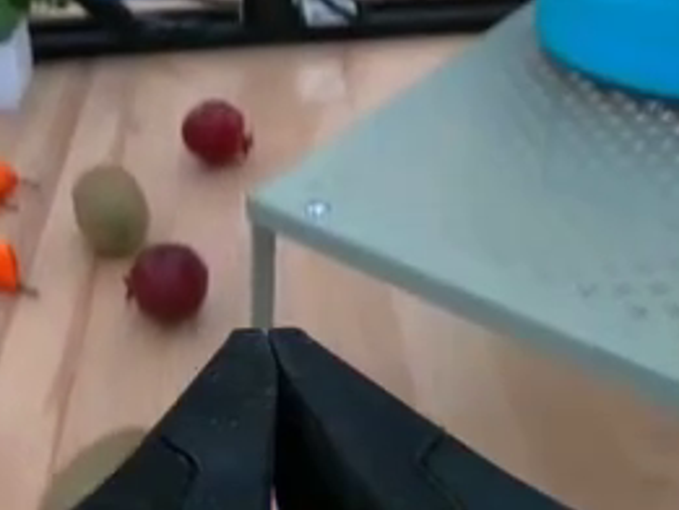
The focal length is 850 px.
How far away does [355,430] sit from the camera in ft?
0.254

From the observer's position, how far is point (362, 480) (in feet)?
0.224

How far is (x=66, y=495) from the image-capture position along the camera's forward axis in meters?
0.353

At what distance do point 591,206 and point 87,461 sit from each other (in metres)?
0.236

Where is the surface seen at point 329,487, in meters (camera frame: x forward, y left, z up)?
(0.077, 0.001, -0.021)

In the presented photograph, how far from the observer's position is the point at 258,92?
75.2cm

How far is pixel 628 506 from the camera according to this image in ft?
1.369

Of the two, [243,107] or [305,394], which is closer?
[305,394]

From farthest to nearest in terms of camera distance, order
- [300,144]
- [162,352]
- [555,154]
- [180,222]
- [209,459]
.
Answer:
[300,144], [180,222], [162,352], [555,154], [209,459]

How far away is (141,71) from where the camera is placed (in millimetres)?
789

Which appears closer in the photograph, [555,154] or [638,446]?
[555,154]

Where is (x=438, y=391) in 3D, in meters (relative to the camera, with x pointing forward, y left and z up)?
(0.470, -0.050, -0.073)

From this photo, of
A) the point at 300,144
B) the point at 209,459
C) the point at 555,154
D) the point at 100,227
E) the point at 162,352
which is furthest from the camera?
the point at 300,144

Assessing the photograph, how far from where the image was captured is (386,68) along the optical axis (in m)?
0.789

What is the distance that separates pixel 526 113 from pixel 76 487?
26.2 centimetres

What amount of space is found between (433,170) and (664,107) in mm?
118

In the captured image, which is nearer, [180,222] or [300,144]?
[180,222]

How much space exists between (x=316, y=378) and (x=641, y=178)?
297 mm

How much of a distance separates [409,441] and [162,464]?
0.022 metres

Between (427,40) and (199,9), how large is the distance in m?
0.244

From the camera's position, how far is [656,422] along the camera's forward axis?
1.505 feet

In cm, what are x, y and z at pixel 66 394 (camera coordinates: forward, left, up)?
(45.5, 15.3, -7.9)

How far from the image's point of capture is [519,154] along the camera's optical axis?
1.222ft
